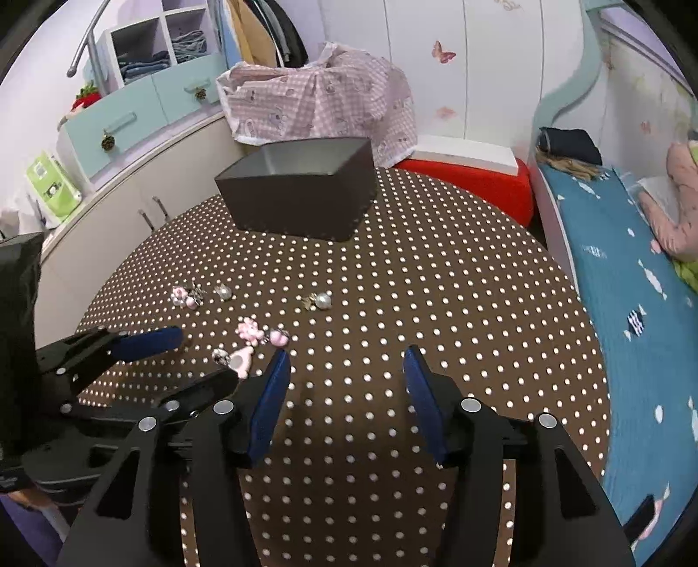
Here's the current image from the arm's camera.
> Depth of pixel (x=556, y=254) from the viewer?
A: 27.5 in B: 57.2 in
A
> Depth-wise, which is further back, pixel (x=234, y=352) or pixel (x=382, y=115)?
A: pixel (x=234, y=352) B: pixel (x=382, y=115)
B
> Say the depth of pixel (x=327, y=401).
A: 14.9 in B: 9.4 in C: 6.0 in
C
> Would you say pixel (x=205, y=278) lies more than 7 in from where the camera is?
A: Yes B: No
A
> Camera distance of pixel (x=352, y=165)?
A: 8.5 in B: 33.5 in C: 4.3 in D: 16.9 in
A
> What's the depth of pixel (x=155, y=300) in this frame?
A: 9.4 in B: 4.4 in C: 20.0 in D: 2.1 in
A
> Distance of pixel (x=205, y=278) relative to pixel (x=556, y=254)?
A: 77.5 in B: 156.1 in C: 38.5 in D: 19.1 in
C
